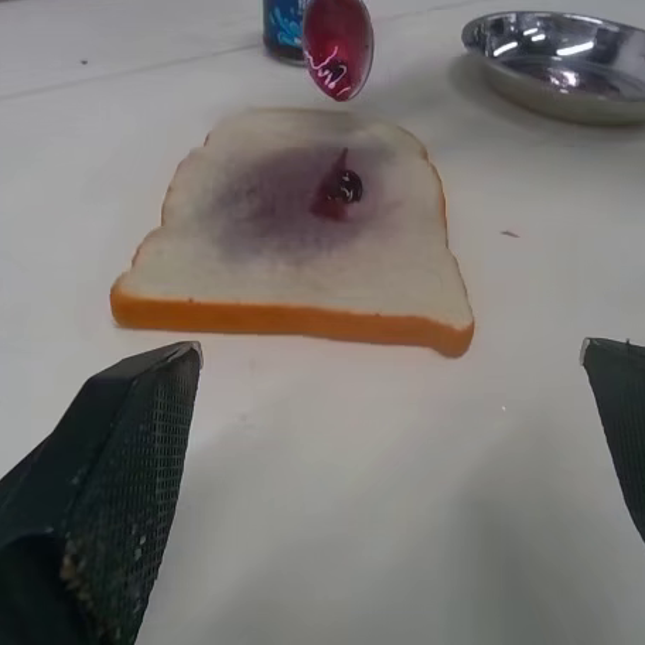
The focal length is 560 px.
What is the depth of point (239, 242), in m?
0.184
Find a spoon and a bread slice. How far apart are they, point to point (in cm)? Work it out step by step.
Spoon: pixel (337, 19), depth: about 19.0 cm
Bread slice: pixel (239, 259), depth: about 17.7 cm
Difference in the image plane: about 8.9 cm
Depth difference = 19.0 - 17.7 = 1.3 cm
Distance = sqrt(difference in the image plane^2 + depth difference^2) = sqrt(8.9^2 + 1.3^2) = 9.0 cm
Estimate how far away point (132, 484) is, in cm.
7.1
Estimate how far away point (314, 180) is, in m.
0.214
